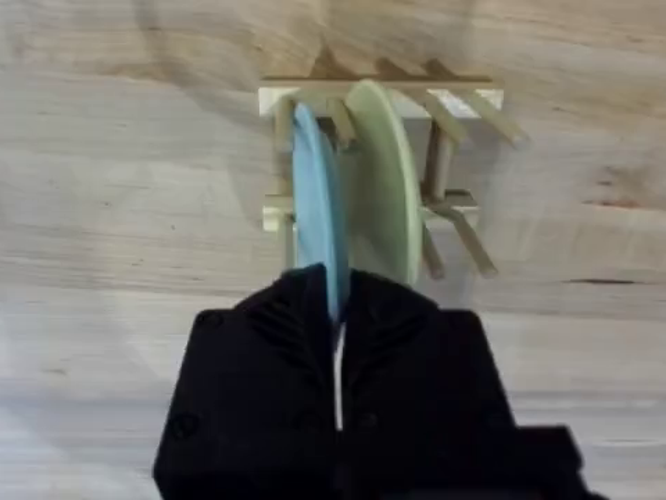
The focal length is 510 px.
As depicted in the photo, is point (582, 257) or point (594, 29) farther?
point (582, 257)

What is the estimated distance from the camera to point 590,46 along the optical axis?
0.872 feet

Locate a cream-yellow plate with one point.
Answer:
(385, 181)

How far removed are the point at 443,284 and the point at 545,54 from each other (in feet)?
0.502

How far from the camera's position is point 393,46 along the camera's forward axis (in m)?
0.257

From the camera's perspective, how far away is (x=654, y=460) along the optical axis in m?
0.483

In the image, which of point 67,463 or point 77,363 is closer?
point 77,363

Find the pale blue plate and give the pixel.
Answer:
[314, 209]

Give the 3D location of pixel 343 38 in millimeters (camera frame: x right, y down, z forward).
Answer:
(5, -106, 253)

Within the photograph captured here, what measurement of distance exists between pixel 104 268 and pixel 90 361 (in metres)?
0.083

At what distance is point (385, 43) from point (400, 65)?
0.046ft

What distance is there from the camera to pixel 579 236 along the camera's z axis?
333mm

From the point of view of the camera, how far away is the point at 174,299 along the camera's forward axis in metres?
0.333

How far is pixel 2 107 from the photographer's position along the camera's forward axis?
257 millimetres

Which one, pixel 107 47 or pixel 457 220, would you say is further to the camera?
pixel 457 220

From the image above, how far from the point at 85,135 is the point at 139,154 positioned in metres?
0.028

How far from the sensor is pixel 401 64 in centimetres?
26.3

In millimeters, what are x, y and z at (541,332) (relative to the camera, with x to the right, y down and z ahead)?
(155, 61, 377)

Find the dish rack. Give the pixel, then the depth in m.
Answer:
[454,209], 0.299 m

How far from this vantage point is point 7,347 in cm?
34.3
